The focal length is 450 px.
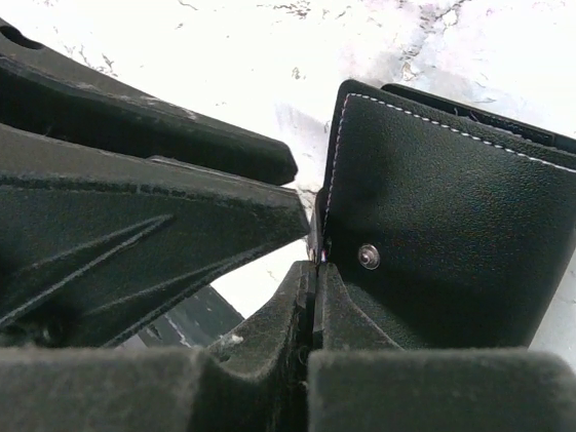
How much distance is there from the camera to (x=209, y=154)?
0.433 ft

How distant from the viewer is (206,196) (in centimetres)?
10.8

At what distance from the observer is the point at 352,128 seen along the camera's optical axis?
5.35 inches

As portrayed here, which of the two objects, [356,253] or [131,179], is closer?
[131,179]

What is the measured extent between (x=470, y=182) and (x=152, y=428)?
105 millimetres

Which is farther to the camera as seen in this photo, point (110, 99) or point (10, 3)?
point (10, 3)

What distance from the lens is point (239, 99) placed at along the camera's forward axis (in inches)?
8.31

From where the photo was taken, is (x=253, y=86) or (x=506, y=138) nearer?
(x=506, y=138)

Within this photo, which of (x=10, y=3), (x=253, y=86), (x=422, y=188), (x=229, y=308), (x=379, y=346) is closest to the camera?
(x=379, y=346)

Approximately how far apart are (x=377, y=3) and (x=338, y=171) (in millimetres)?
57

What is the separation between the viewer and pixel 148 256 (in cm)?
11.7

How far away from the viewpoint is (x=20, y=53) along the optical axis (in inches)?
4.54

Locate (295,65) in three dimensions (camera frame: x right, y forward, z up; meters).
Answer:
(0.003, 0.179, 0.060)

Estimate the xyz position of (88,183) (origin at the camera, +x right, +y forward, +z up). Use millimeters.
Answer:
(-41, 97, 7)

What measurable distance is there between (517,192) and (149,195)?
90 millimetres

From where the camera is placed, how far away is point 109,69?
30.9cm

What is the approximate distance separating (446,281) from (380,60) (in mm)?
77

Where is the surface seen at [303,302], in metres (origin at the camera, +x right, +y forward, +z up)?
(0.004, 0.107, -0.021)

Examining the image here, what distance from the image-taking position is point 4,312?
10.9 centimetres

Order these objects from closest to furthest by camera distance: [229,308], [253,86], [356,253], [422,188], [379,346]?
[379,346] < [422,188] < [356,253] < [253,86] < [229,308]

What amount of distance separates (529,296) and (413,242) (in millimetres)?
35

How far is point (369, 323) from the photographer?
90 millimetres

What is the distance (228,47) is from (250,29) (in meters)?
0.02
